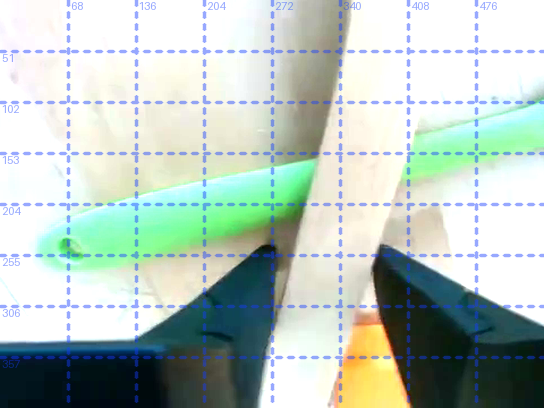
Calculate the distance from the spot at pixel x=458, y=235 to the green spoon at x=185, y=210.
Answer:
Approx. 6.9 cm.
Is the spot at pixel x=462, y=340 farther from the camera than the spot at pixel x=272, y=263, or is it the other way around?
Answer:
The spot at pixel x=272, y=263.
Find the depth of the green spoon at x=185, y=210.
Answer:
Approx. 8.7 cm.
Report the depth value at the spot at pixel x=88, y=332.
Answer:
Approx. 10.7 cm.
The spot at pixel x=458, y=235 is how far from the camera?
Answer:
Approx. 9.2 cm.
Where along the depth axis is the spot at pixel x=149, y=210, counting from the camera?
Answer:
Approx. 8.7 cm.
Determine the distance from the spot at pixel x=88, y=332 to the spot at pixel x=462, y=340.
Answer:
Approx. 9.7 cm.
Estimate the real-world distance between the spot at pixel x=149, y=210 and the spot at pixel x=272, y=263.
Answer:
Approx. 3.2 cm.
